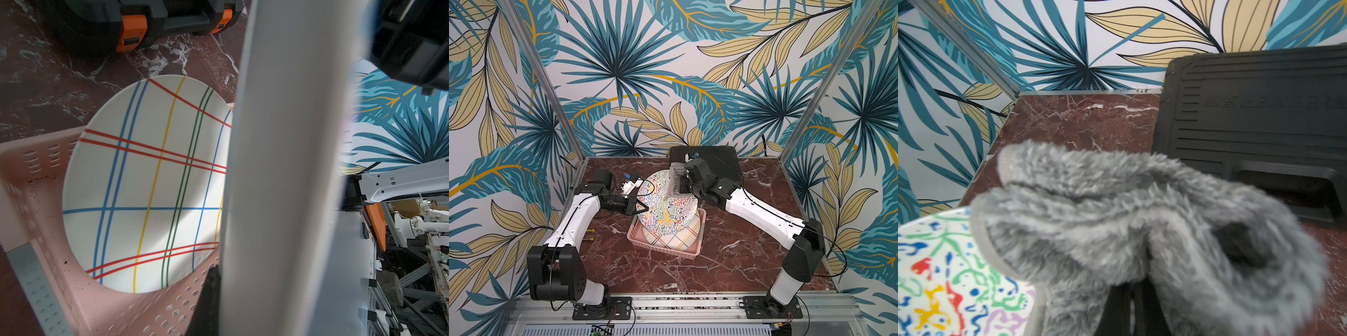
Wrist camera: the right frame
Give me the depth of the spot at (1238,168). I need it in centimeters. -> 25.9
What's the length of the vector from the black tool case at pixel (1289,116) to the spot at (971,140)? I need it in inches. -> 29.5
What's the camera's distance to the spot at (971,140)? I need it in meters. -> 0.572
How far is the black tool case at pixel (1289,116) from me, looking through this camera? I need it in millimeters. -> 265
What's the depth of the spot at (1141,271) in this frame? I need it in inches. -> 3.1
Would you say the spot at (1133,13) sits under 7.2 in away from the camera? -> No.
